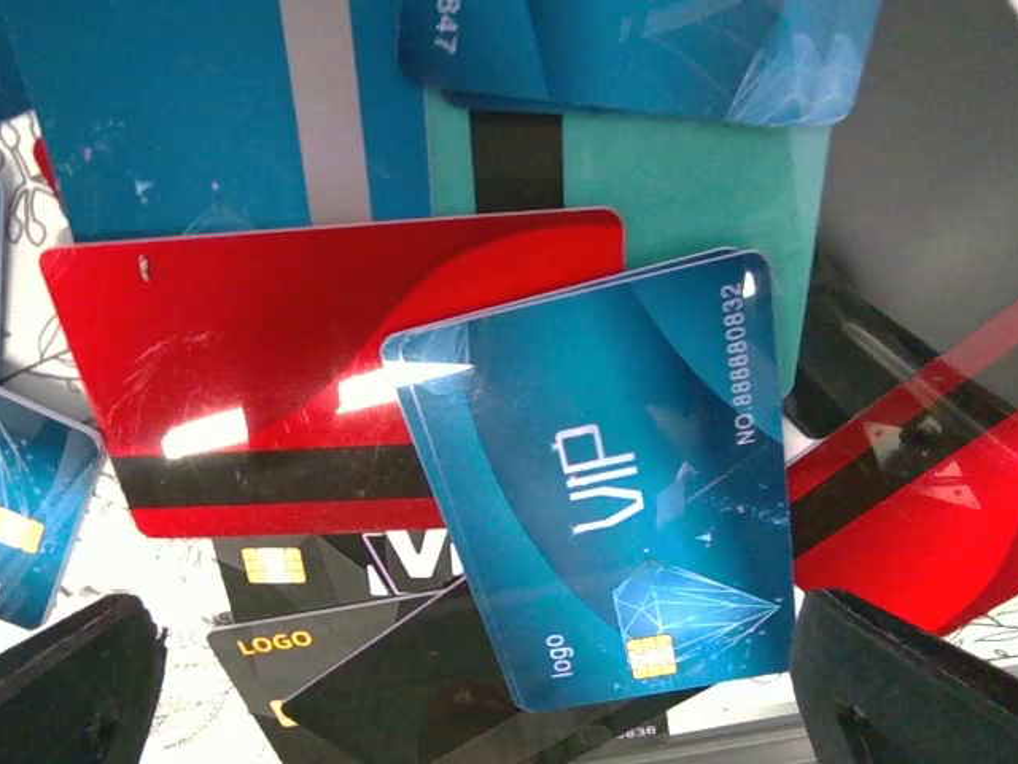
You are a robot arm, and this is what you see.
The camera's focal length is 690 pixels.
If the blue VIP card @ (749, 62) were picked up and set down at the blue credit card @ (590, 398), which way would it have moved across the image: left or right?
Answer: Left.
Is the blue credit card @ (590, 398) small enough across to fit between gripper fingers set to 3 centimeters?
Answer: No.
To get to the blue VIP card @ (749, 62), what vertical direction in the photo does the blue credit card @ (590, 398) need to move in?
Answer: Up.
